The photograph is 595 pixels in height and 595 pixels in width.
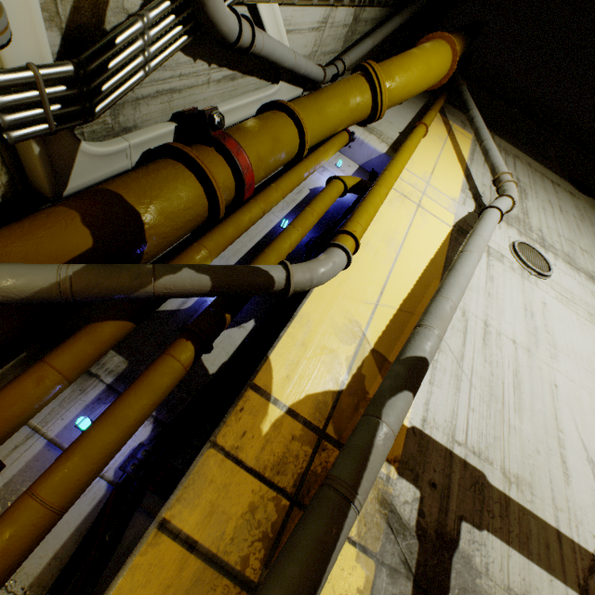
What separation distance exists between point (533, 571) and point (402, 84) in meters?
6.57

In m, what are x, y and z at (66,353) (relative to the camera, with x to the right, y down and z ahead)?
(-1.53, 0.37, 1.96)

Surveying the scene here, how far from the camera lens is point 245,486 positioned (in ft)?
6.18

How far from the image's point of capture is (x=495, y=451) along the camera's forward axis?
2711 mm

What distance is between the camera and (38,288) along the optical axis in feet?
5.71

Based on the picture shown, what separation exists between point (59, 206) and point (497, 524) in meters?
4.17

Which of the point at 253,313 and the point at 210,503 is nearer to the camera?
the point at 210,503

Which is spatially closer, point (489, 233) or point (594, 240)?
point (489, 233)

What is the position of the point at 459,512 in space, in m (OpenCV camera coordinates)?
(1.24, 1.65, 2.28)

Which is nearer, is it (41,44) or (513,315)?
(41,44)

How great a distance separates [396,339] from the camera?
9.96 ft

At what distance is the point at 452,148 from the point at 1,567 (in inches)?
355

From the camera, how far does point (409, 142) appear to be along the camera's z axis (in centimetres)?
512

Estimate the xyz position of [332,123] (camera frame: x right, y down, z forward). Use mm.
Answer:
(591, -2953, 5039)

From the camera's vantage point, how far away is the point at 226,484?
1.85 meters

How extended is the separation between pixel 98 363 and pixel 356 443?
2056 mm

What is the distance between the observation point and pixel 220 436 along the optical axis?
6.52 ft

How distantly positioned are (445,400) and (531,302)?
9.01 feet

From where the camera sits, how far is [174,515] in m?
1.69

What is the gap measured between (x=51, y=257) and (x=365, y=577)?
2902 mm

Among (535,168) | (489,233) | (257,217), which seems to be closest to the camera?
(257,217)

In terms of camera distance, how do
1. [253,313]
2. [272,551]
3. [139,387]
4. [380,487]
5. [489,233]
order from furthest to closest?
[489,233] → [253,313] → [380,487] → [139,387] → [272,551]

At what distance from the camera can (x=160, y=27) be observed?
237 centimetres
